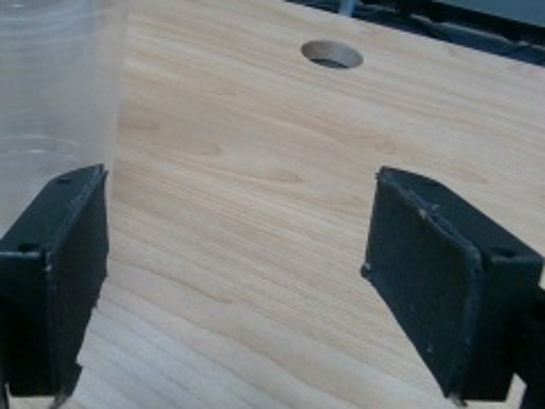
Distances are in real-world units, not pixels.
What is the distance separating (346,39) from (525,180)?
0.188 metres

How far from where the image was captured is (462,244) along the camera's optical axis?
0.079m

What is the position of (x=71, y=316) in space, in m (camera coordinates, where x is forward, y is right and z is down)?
(0.075, -0.032, 0.018)

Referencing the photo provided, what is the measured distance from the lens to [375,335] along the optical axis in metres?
0.217

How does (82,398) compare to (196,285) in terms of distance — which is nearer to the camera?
(82,398)

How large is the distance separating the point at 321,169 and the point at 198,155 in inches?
2.80

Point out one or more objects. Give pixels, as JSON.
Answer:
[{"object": "held cup", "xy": [5, 89]}]

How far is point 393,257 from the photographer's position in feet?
0.326

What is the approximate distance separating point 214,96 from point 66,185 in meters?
0.252

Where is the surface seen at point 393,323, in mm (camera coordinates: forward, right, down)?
(224, 50, 51)

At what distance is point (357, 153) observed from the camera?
0.311 meters

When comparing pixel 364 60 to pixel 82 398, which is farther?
pixel 364 60

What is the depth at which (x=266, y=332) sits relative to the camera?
207 millimetres

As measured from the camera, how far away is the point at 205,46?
0.383m

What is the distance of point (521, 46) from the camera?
194.3 cm

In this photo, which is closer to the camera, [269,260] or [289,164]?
[269,260]

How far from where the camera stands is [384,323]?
22.3cm

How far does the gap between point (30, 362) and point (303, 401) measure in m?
0.139
